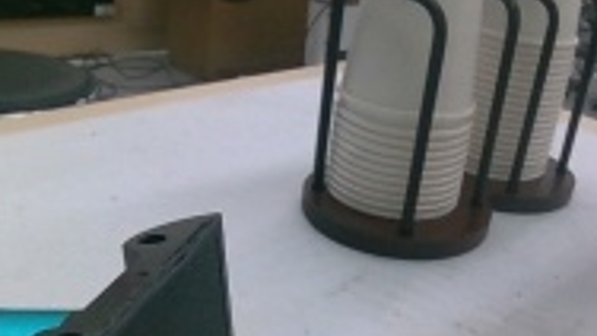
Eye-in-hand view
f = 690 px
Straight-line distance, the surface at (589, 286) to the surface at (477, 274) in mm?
Taking depth into account, the surface at (589, 286) and the surface at (477, 274) are 60 millimetres apart.

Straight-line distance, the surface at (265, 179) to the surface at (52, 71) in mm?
Taking depth into account, the surface at (265, 179) and the surface at (52, 71) are 974 millimetres apart.

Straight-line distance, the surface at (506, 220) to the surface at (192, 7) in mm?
Taking depth into account, the surface at (506, 220) and the surface at (192, 7) are 2522 millimetres apart.

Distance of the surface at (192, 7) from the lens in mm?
The surface at (192, 7) has a depth from the camera of 2792 millimetres.

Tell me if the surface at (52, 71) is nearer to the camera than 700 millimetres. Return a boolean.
false

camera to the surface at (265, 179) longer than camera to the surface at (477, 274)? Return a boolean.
true

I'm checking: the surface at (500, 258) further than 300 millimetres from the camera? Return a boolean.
true

